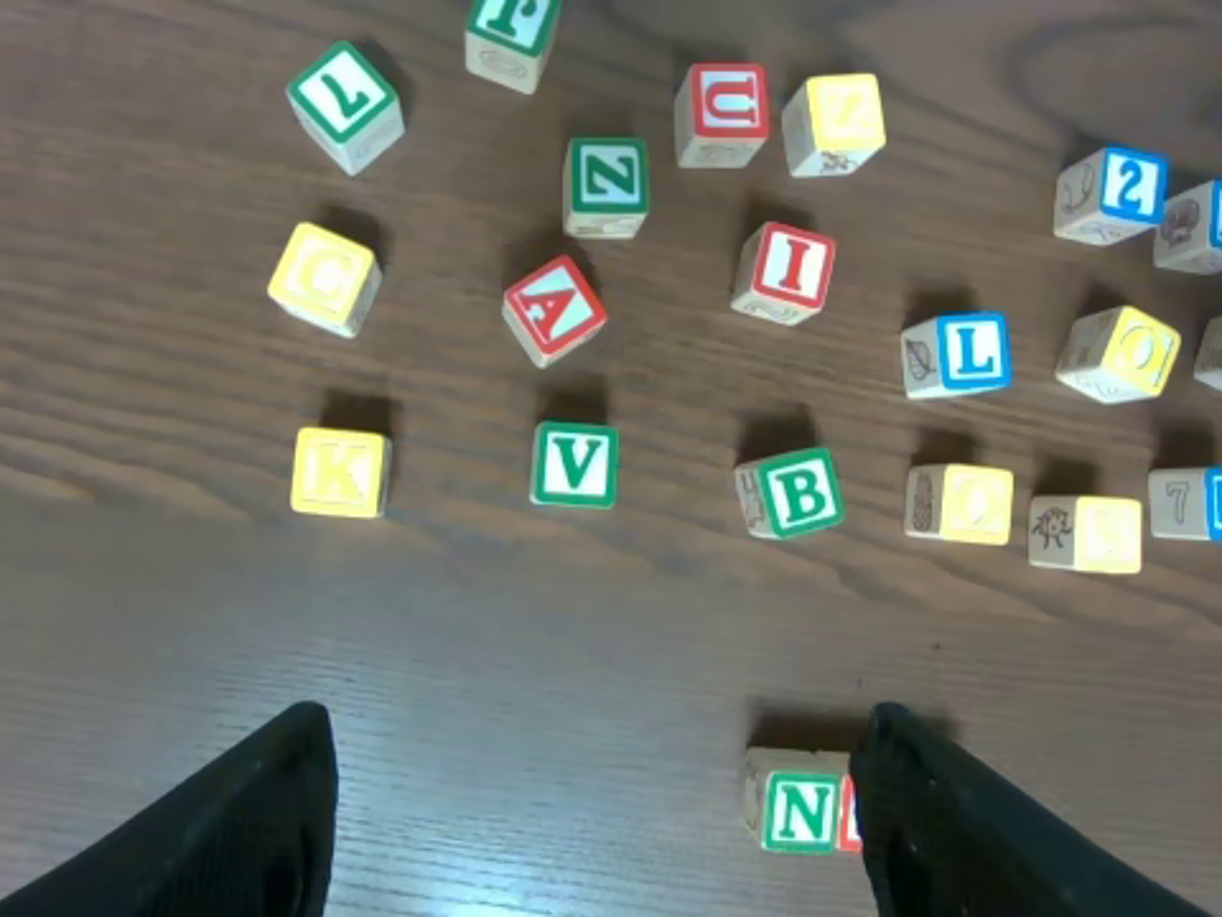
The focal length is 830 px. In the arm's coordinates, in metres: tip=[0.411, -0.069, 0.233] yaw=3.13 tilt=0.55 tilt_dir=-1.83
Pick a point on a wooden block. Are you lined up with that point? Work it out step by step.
Wooden block: pixel (790, 255)
Going straight down, the gripper lands at: (494, 587)
Error right in the image ≈ 0.110 m
Error up in the image ≈ 0.131 m
Image right, in the arm's axes = (cos(yaw), sin(yaw)) = (cos(3.13), sin(3.13)) = (-1.000, 0.012)
Image up, in the arm's axes = (-sin(yaw), cos(yaw)) = (-0.012, -1.000)
Move = error right * image right + error up * image up = 0.110 * (-1.000, 0.012) + 0.131 * (-0.012, -1.000) = (-0.112, -0.130) m
Goal = tip + move = (0.411, -0.069) + (-0.112, -0.130) = (0.299, -0.199) m
Length of the move = sqrt((-0.112)^2 + (-0.130)^2) = 0.172 m
Lined up (within 0.02 m)? 0.172 >= 0.02, so no
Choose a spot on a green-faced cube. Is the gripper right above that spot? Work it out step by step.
Green-faced cube: pixel (609, 164)
Going straight down, the gripper lands at: (494, 587)
Error right in the image ≈ 0.039 m
Error up in the image ≈ 0.163 m
Image right, in the arm's axes = (cos(yaw), sin(yaw)) = (cos(3.13), sin(3.13)) = (-1.000, 0.012)
Image up, in the arm's axes = (-sin(yaw), cos(yaw)) = (-0.012, -1.000)
Move = error right * image right + error up * image up = 0.039 * (-1.000, 0.012) + 0.163 * (-0.012, -1.000) = (-0.041, -0.163) m
Goal = tip + move = (0.411, -0.069) + (-0.041, -0.163) = (0.370, -0.232) m
Length of the move = sqrt((-0.041)^2 + (-0.163)^2) = 0.168 m
Lined up (within 0.02 m)? 0.168 >= 0.02, so no
